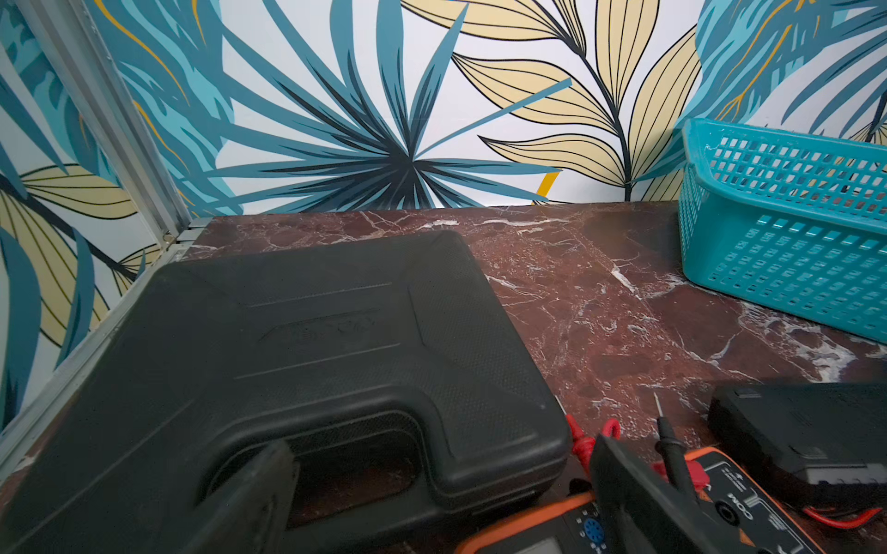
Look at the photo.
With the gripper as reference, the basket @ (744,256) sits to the right.
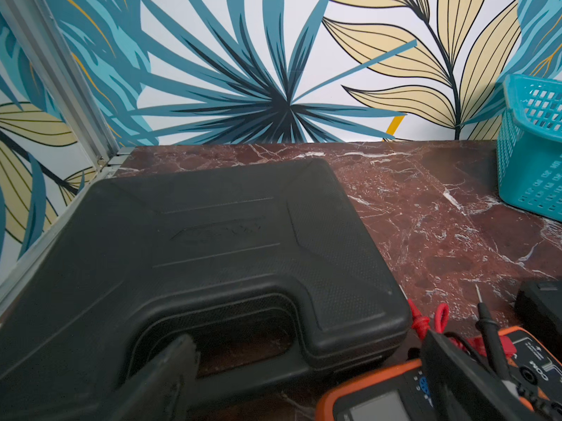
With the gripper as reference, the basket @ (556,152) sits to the right.
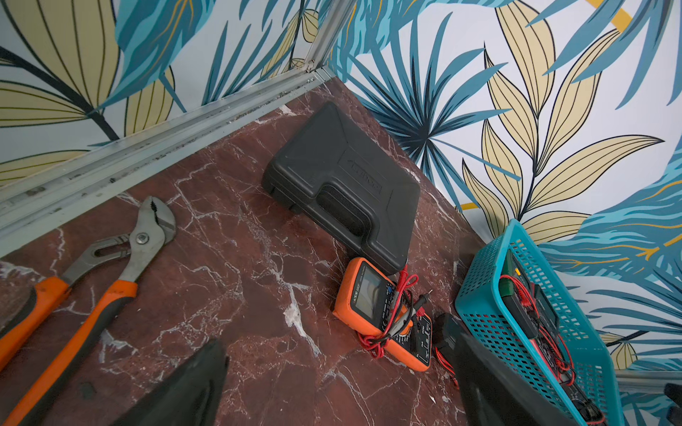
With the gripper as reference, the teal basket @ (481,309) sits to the right.
